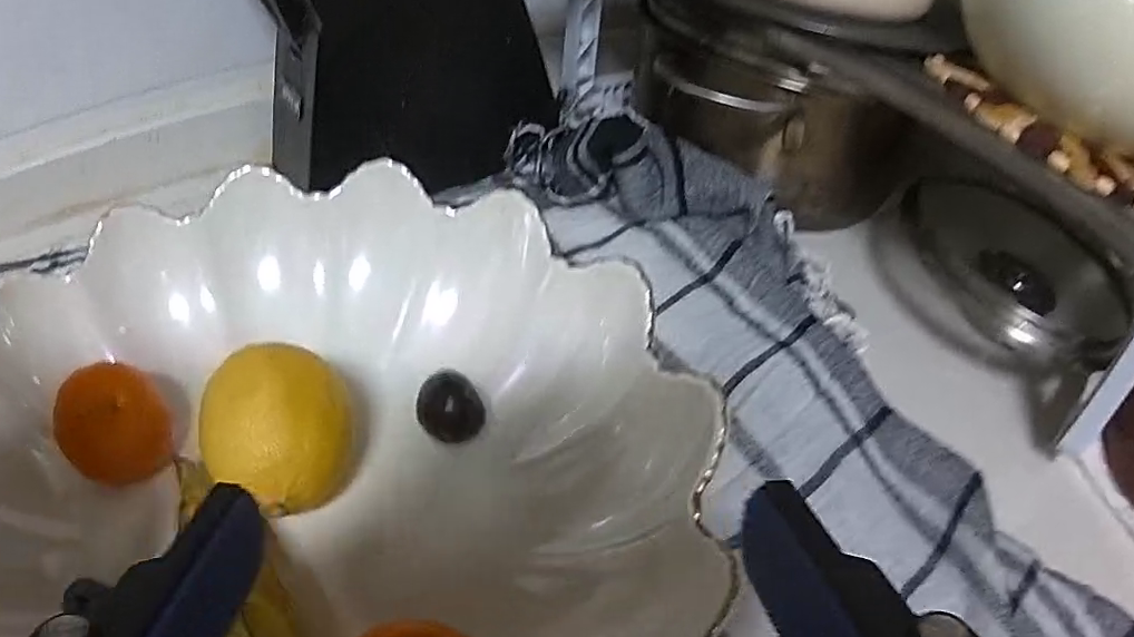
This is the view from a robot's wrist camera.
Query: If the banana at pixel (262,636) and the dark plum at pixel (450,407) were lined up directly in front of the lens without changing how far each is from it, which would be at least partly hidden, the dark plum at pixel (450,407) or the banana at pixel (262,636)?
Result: The dark plum
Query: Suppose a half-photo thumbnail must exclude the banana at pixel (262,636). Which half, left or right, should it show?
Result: Right
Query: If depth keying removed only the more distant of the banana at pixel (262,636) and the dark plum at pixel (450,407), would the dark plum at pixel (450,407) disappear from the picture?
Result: Yes
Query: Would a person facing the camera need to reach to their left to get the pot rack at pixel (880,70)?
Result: Yes
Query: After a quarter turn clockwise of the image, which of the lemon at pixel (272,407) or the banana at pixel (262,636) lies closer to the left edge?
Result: The banana
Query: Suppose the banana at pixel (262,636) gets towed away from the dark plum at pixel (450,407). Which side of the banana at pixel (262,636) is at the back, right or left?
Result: Right
